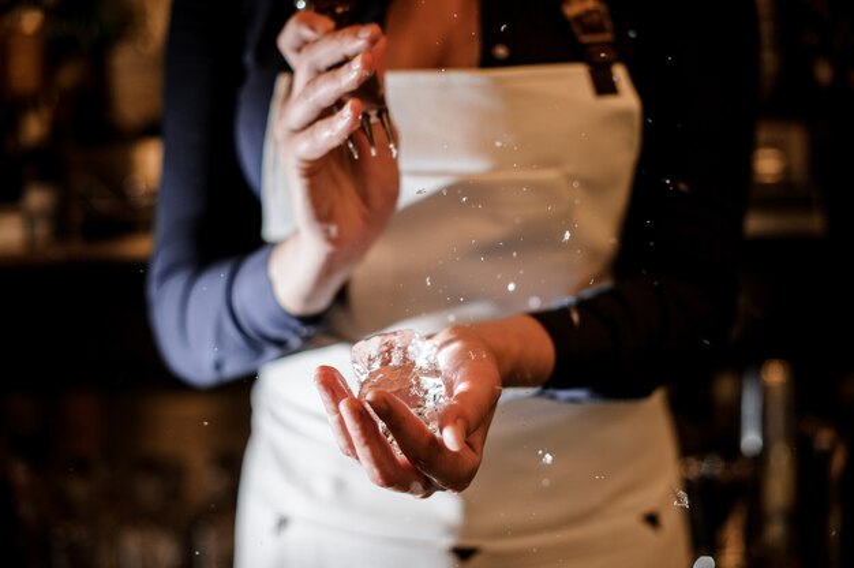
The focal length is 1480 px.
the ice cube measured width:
52 mm
